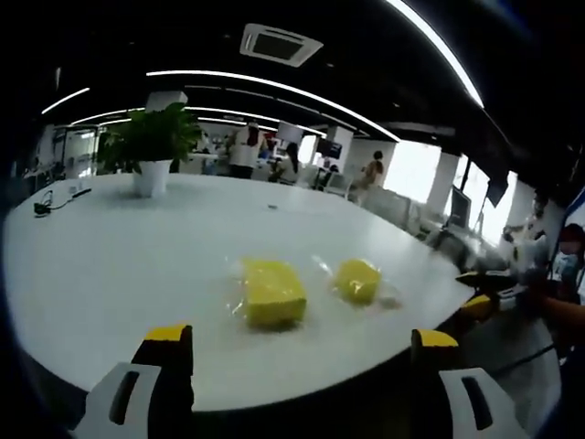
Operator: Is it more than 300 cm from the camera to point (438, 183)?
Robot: yes
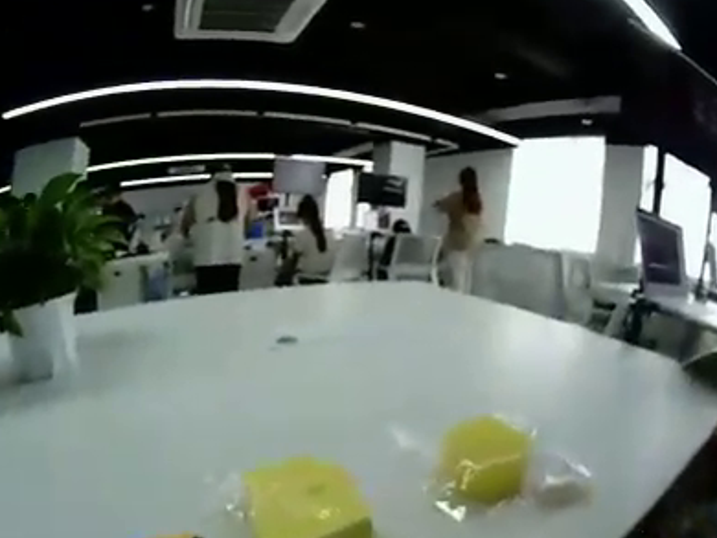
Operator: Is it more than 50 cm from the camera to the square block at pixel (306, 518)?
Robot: no
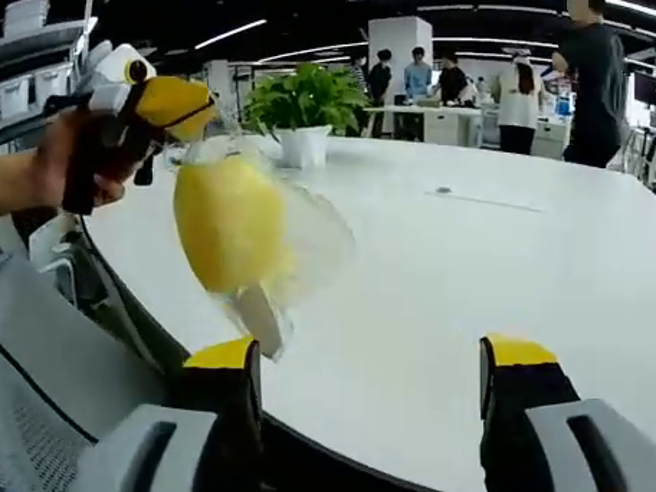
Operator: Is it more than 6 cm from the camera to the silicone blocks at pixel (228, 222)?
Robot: yes
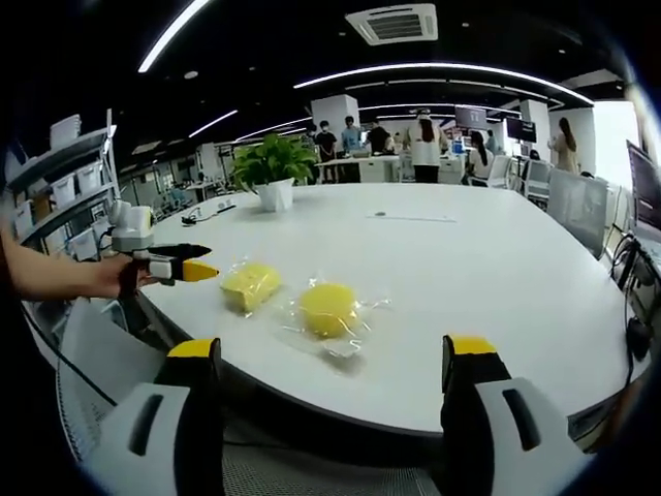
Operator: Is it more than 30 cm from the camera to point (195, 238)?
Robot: yes
